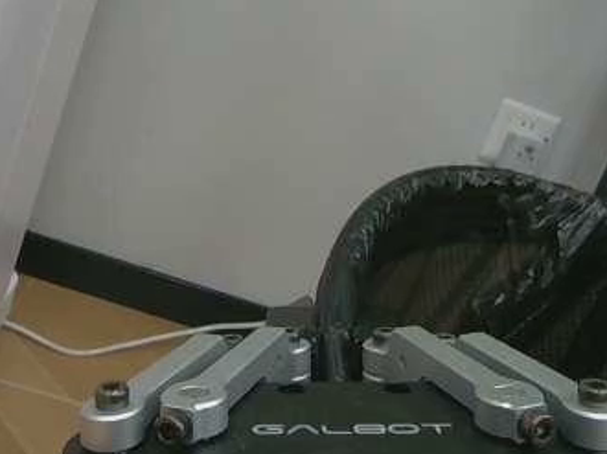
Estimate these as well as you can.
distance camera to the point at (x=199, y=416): 145 mm
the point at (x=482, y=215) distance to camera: 298 mm
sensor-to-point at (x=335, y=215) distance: 950 mm
